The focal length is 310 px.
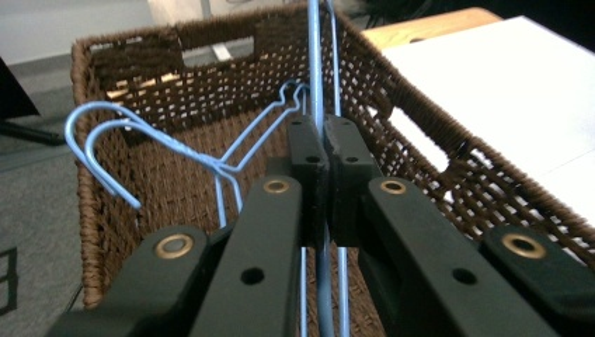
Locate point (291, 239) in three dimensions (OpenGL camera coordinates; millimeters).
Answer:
(-1, -14, -63)

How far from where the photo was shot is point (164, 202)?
29.7 centimetres

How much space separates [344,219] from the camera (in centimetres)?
9.0

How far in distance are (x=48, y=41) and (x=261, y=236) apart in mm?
1812

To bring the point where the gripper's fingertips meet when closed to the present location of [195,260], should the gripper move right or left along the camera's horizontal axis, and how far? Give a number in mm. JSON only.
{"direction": "left", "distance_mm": 24}

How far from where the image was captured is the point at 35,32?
132.4 centimetres

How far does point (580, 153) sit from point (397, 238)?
1.549 feet

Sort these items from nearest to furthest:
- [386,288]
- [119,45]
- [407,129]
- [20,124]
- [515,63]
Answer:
[386,288]
[119,45]
[407,129]
[515,63]
[20,124]

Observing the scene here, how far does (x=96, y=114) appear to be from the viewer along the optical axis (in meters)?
0.239

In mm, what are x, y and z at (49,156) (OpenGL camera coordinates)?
(-983, 48, -1198)

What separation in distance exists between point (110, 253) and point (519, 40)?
2.369ft

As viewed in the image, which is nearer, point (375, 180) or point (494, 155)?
point (375, 180)

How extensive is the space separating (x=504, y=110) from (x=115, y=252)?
49.7 centimetres

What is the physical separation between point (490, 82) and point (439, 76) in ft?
0.265

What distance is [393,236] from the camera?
6.5cm

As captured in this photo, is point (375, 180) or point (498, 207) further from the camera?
point (498, 207)

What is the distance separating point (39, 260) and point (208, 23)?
3.463ft

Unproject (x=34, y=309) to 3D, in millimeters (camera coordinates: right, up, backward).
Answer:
(-744, -398, -856)

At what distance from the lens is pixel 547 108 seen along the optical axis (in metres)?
0.442

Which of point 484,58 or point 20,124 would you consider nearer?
point 484,58

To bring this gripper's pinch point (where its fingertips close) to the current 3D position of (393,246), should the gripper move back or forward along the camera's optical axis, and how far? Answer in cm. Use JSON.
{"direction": "back", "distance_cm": 4.2}

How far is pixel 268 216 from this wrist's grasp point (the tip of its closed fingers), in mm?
43

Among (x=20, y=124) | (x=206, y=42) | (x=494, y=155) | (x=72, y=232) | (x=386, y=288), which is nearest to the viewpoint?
(x=386, y=288)

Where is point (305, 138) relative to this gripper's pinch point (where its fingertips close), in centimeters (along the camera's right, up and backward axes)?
(-0.2, 0.6, 0.3)

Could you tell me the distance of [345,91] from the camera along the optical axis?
0.356 m

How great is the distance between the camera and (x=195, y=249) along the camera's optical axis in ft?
0.204

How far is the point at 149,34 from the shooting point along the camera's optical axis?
0.285 meters
